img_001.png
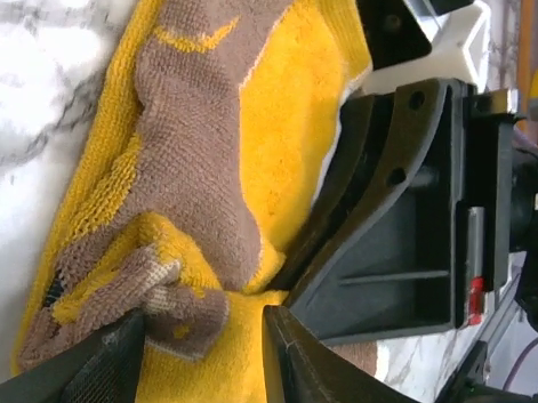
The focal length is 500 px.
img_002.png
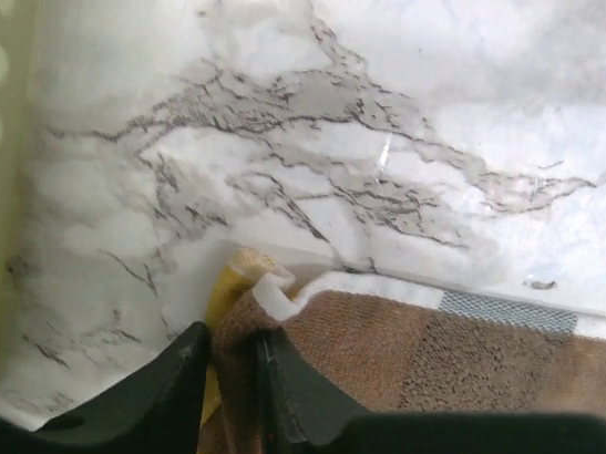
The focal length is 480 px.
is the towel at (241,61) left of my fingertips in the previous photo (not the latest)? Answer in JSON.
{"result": false}
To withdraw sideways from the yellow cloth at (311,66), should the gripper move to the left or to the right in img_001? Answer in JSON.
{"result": "left"}
